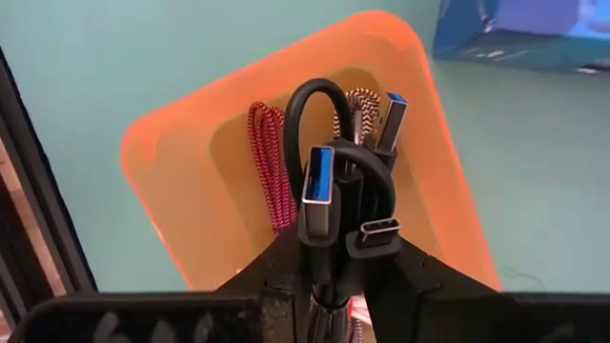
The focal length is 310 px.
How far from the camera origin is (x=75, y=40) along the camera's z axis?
0.20 meters

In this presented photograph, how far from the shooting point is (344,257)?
0.08m

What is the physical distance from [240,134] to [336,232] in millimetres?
116

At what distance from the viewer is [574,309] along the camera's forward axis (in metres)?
0.04

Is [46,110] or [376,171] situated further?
[46,110]

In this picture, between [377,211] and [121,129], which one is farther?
[121,129]

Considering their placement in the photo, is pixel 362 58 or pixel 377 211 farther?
pixel 362 58

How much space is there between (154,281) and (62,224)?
76 millimetres

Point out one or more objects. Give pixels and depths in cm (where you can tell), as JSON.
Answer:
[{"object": "tray", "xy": [181, 171], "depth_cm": 17.9}, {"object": "grey braided cable", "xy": [360, 108]}, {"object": "blue-tongued plug", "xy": [319, 186], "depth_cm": 7.7}, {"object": "black cable", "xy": [293, 135]}, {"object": "dark red braided cable", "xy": [272, 163]}, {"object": "USB-C plug", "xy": [376, 237], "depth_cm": 7.8}]

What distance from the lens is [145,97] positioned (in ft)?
0.68

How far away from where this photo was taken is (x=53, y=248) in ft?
0.71

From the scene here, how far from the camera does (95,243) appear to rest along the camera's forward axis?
8.69 inches

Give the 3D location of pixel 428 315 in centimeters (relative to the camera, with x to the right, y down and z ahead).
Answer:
(2.0, 2.4, 5.2)

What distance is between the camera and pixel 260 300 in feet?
0.11

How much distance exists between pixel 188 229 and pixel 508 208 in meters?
0.21

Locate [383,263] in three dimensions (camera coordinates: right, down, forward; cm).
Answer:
(1.8, 2.1, 7.3)

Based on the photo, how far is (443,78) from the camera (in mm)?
200

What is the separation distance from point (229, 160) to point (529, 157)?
19.8 centimetres
